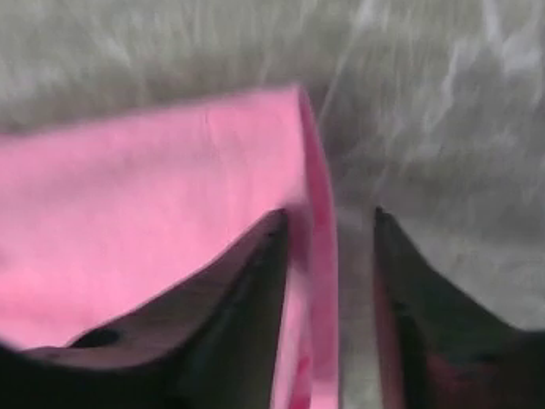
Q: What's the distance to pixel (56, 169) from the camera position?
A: approx. 0.180 metres
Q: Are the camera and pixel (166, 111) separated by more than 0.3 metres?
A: no
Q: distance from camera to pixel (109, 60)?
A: approx. 0.172 metres
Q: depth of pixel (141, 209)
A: approx. 0.180 metres
